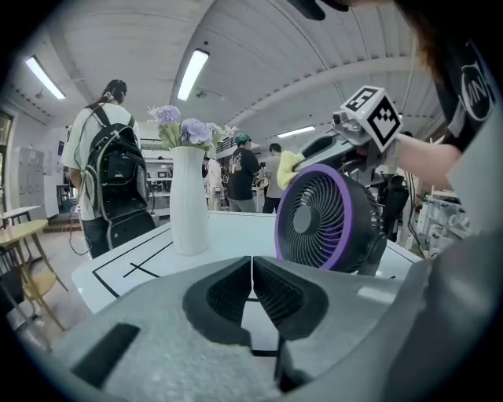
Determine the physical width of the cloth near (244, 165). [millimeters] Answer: 309 mm.
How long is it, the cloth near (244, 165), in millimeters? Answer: 614 mm.
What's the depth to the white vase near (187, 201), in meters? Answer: 0.232 m.
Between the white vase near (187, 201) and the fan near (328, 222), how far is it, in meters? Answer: 0.253 m.
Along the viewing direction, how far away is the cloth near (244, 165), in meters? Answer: 1.365 m.
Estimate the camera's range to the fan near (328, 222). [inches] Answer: 5.1 in.
